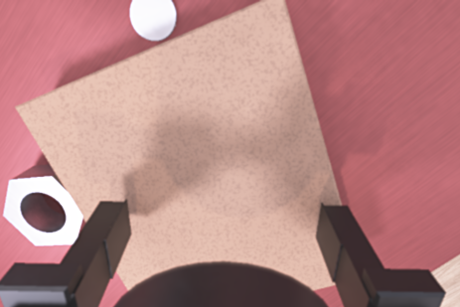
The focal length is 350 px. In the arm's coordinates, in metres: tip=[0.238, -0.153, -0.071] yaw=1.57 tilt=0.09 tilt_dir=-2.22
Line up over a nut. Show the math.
Nut: at (38, 211)
Where the gripper would land: (225, 211)
Error right in the picture ≈ -0.105 m
Error up in the picture ≈ -0.017 m
Picture right, in the arm's axes = (cos(yaw), sin(yaw)) = (cos(1.57), sin(1.57)) = (0.001, 1.000)
Picture up, in the arm's axes = (-sin(yaw), cos(yaw)) = (-1.000, 0.001)
Move = error right * picture right + error up * picture up = -0.105 * (0.001, 1.000) + (-0.017) * (-1.000, 0.001) = (0.017, -0.105) m
Goal = tip + move = (0.238, -0.153) + (0.017, -0.105) = (0.255, -0.258) m
Distance to move = sqrt(0.017^2 + (-0.105)^2) = 0.106 m
Already lined up (within 0.02 m)? 0.106 >= 0.02, so no
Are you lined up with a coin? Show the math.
Coin: at (153, 18)
Where the gripper would land: (225, 211)
Error right in the picture ≈ -0.035 m
Error up in the picture ≈ 0.080 m
Picture right, in the arm's axes = (cos(yaw), sin(yaw)) = (cos(1.57), sin(1.57)) = (0.001, 1.000)
Picture up, in the arm's axes = (-sin(yaw), cos(yaw)) = (-1.000, 0.001)
Move = error right * picture right + error up * picture up = -0.035 * (0.001, 1.000) + 0.080 * (-1.000, 0.001) = (-0.080, -0.035) m
Goal = tip + move = (0.238, -0.153) + (-0.080, -0.035) = (0.158, -0.188) m
Distance to move = sqrt((-0.080)^2 + (-0.035)^2) = 0.087 m
Lined up (within 0.02 m)? 0.087 >= 0.02, so no
